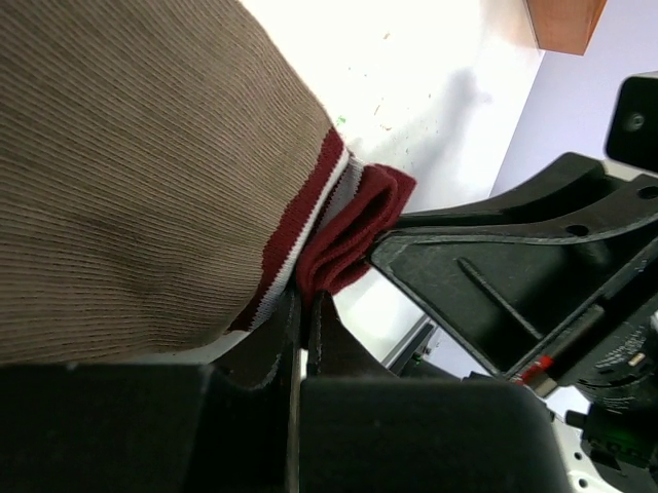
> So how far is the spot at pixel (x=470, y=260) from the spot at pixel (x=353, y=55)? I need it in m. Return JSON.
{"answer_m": 0.08}
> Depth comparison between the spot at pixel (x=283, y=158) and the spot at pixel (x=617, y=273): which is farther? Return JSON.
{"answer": "spot at pixel (x=617, y=273)"}
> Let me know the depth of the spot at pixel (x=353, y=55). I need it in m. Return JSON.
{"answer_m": 0.14}
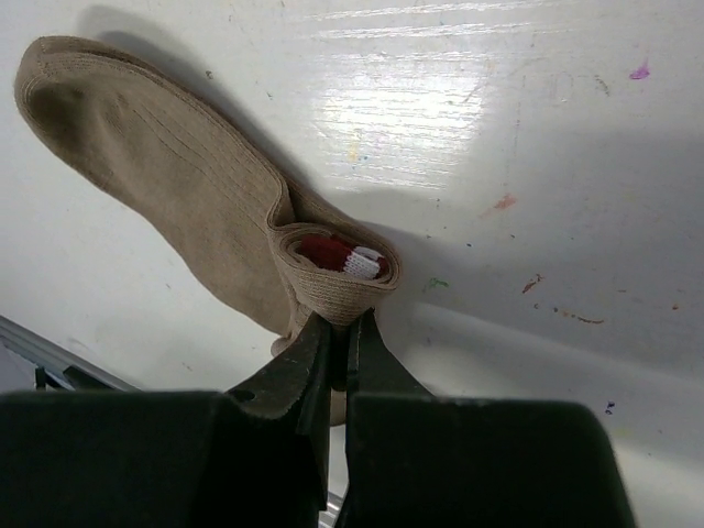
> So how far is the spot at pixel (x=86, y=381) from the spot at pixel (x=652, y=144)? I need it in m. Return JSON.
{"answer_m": 0.52}
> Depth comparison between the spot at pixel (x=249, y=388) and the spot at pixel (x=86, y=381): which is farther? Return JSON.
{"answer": "spot at pixel (x=86, y=381)"}
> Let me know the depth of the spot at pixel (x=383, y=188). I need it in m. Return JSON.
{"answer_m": 0.13}
